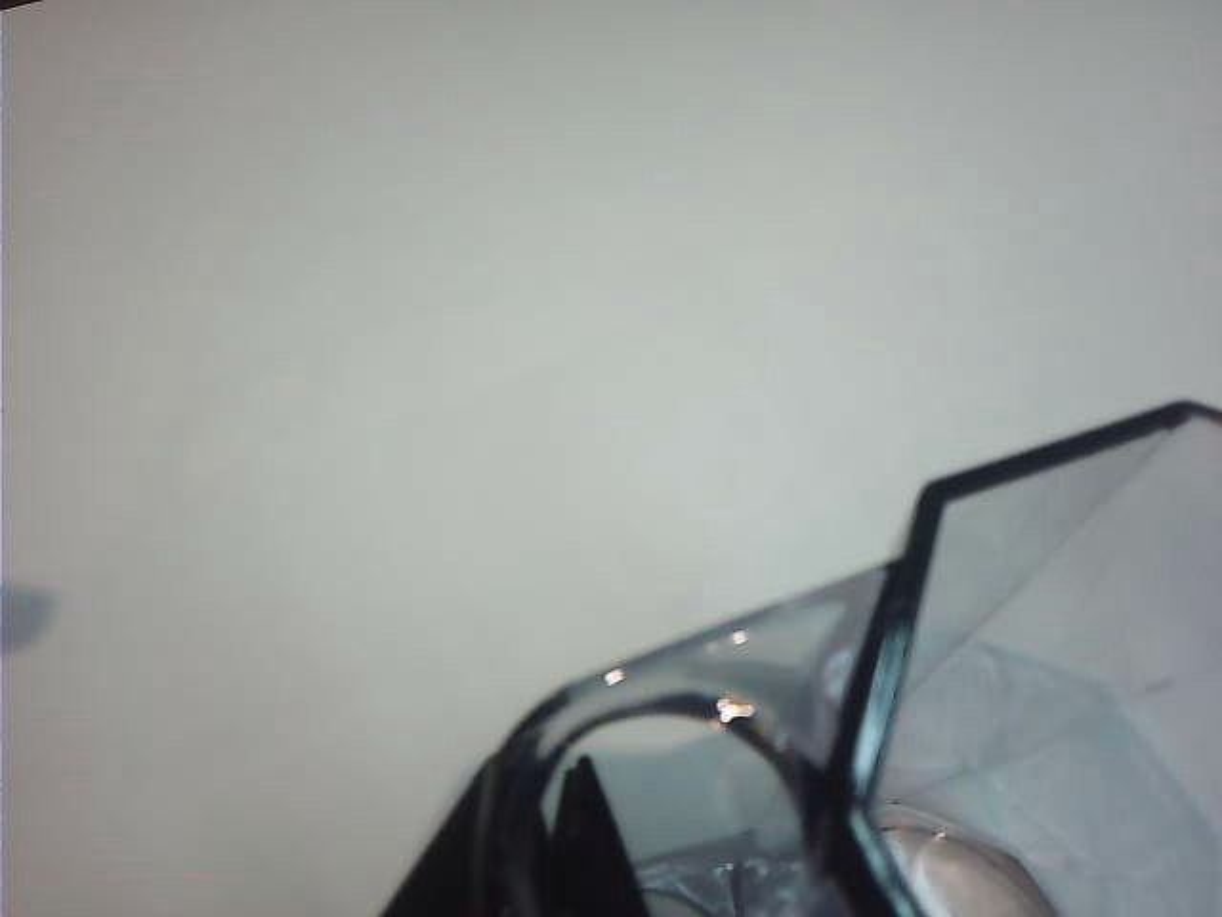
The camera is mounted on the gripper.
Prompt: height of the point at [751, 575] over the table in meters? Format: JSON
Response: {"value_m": 0.000}

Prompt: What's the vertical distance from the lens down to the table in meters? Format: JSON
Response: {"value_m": 0.173}

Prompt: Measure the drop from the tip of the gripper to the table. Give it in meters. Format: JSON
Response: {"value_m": 0.076}

